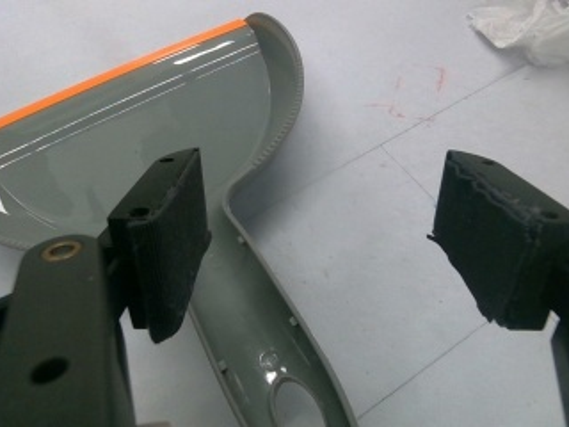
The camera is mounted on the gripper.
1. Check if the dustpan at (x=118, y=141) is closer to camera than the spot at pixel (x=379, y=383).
no
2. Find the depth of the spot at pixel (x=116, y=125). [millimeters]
around 222 millimeters
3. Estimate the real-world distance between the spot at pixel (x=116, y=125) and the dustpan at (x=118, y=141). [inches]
around 0.5 inches
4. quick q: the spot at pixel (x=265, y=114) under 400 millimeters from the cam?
yes
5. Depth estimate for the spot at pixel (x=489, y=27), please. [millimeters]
around 229 millimeters
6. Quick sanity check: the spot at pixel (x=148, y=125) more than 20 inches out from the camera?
no
